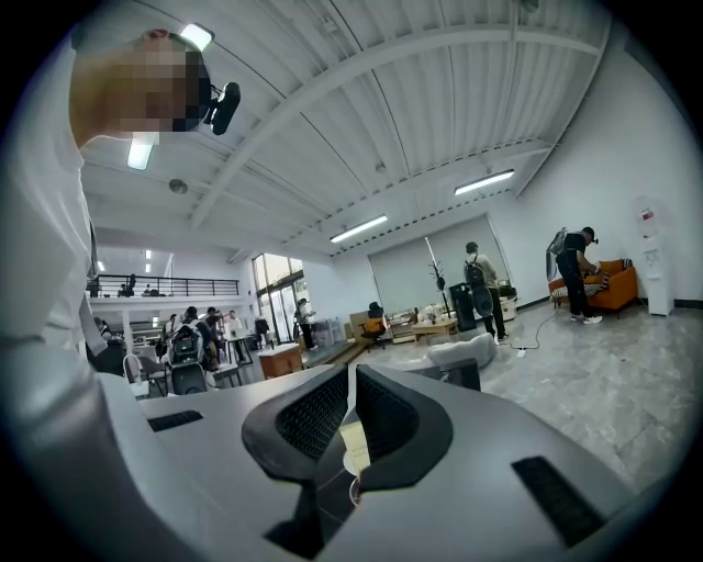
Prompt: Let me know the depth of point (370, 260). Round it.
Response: 4.69 m

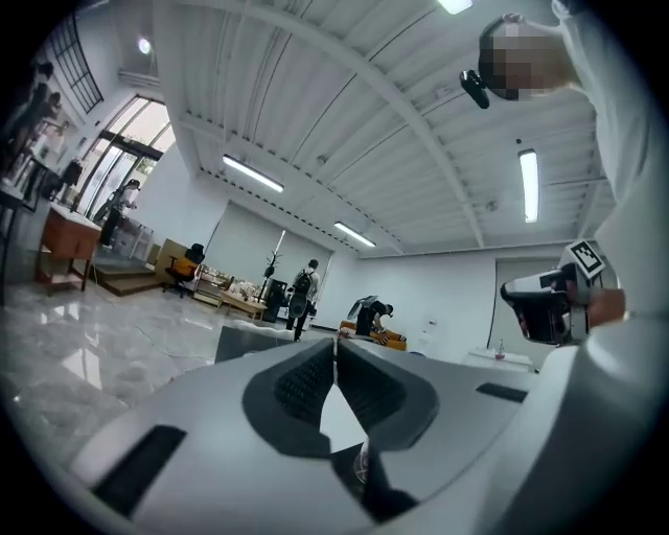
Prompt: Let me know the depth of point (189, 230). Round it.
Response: 2.91 m

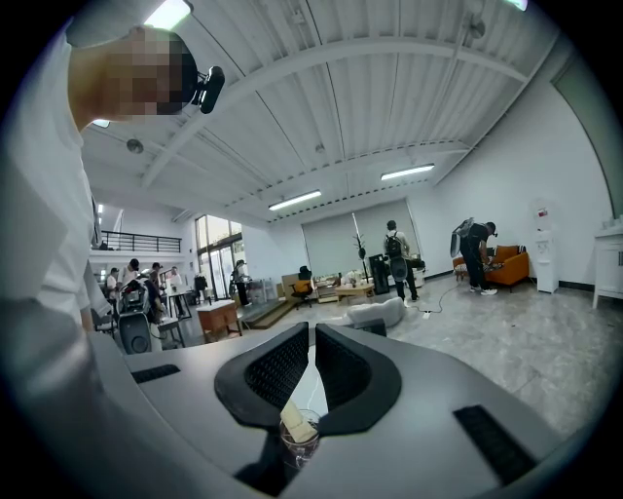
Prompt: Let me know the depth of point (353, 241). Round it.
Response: 4.39 m

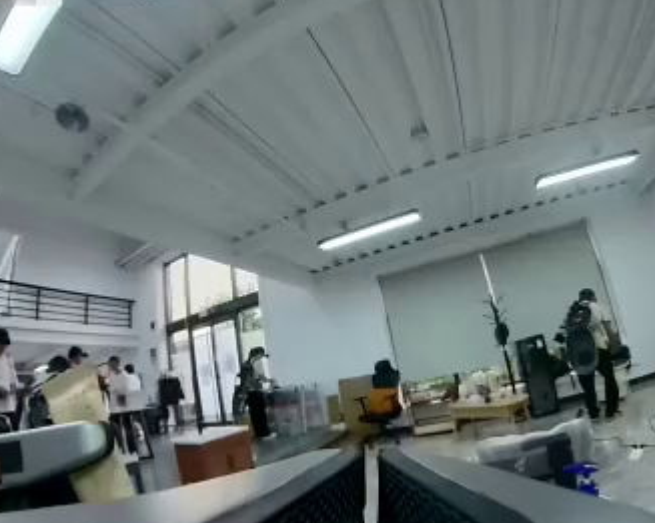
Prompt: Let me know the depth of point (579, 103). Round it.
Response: 1.98 m

